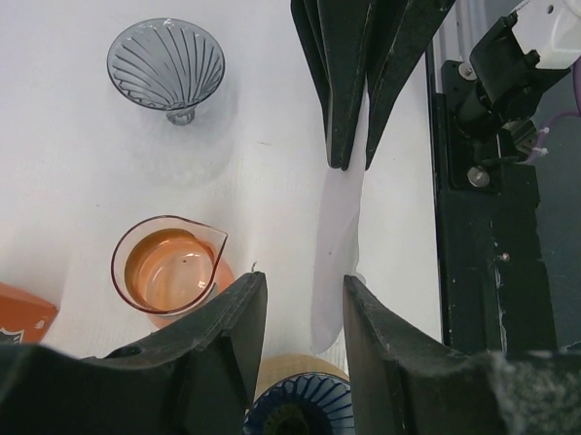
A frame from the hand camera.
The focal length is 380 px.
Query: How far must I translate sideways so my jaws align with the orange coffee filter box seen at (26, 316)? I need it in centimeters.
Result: 24.2 cm to the left.
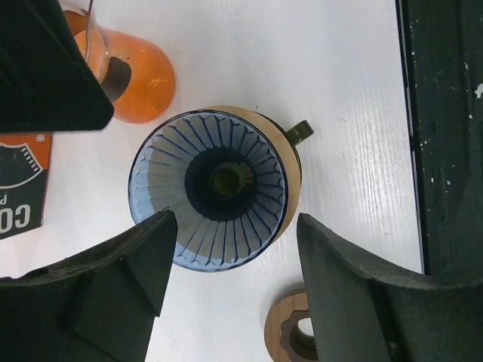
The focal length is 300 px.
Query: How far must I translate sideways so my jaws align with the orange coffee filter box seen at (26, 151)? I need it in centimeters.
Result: 24.1 cm to the left.
